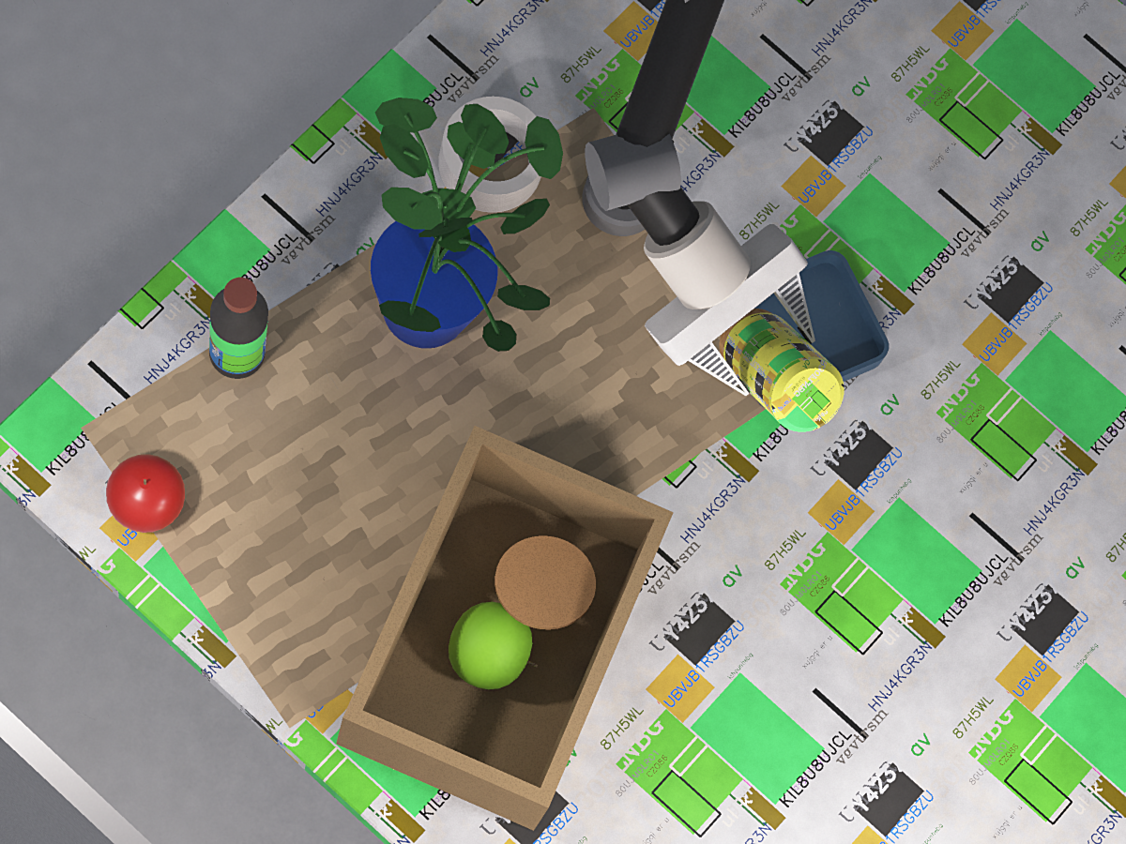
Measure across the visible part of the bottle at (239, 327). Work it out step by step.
Actual span ~ 5.2 cm
Edge pixels: (210, 326), (267, 329)
Span in the image = sqrt((267 - 210)**2 + (329 - 326)**2) = 57 px
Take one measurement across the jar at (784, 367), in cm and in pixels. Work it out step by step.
Actual span ~ 6.5 cm
Edge pixels: (755, 397), (809, 343)
Span in the image = sqrt((809 - 755)**2 + (397 - 343)**2) = 76 px
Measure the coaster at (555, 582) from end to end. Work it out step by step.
Actual span ~ 9.3 cm
Edge pixels: (494, 582), (595, 582)
Span in the image = 595 - 494 = 101 px
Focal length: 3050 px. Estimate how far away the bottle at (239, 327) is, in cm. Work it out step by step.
Distance = focal length * actual span / span in the image = 3050 * 5.2 / 57 = 278.2 cm
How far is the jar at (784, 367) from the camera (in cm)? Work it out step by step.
Distance = focal length * actual span / span in the image = 3050 * 6.5 / 76 = 260.9 cm
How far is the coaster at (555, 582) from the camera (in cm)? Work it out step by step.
Distance = focal length * actual span / span in the image = 3050 * 9.3 / 101 = 280.8 cm
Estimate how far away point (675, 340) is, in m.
2.583
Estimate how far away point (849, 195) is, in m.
3.055
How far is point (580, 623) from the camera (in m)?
2.887
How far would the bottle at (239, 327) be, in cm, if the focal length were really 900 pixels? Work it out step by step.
Distance = focal length * actual span / span in the image = 900 * 5.2 / 57 = 82.1 cm
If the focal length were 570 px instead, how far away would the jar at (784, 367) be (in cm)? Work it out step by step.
Distance = focal length * actual span / span in the image = 570 * 6.5 / 76 = 48.8 cm
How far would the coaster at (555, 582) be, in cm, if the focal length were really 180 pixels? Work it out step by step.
Distance = focal length * actual span / span in the image = 180 * 9.3 / 101 = 16.6 cm
